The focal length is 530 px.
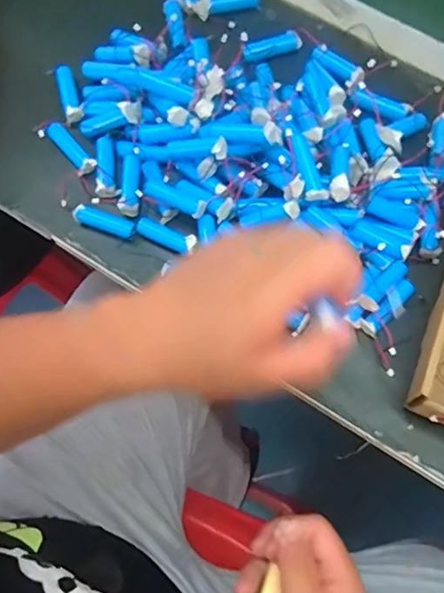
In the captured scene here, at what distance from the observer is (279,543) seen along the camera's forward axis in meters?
0.329

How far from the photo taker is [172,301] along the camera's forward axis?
0.972 feet

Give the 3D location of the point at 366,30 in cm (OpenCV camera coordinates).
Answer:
(13.4, -24.3, 49.9)

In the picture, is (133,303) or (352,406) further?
(352,406)

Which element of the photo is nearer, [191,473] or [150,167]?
[150,167]

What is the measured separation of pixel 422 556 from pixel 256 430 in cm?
52.8

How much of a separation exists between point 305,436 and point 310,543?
2.199 feet

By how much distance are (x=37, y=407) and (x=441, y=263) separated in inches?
12.43

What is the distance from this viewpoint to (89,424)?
1.715 feet

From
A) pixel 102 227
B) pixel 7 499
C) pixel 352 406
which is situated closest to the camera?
pixel 352 406

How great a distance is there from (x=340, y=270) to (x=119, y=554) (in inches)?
11.60

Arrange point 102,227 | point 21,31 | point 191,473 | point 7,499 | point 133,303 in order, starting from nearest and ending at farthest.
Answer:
1. point 133,303
2. point 102,227
3. point 7,499
4. point 21,31
5. point 191,473

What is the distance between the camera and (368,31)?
0.500 meters

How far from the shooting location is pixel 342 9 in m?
0.513

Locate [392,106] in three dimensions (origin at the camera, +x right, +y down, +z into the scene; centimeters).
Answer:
(14.4, -15.9, 44.9)

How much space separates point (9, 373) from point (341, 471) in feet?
2.479

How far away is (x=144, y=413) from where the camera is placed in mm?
526

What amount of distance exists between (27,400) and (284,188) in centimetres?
23.5

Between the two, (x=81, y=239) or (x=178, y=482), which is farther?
(x=178, y=482)

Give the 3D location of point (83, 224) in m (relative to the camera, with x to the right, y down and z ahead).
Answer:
(-0.113, -0.057, 0.451)

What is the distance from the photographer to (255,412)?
103.4cm

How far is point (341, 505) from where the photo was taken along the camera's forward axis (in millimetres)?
896

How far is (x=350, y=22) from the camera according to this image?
50.7 cm
